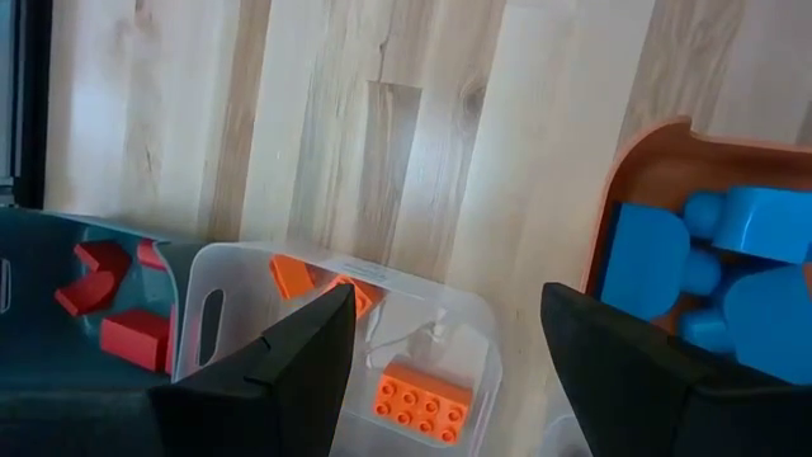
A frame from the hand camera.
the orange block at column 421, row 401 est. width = 38 mm.
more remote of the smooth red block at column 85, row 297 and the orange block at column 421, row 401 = The smooth red block.
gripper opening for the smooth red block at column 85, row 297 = 33 mm.
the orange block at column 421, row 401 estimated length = 62 mm.
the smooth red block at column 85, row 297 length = 47 mm.
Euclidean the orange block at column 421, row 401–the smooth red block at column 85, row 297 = 313 mm.
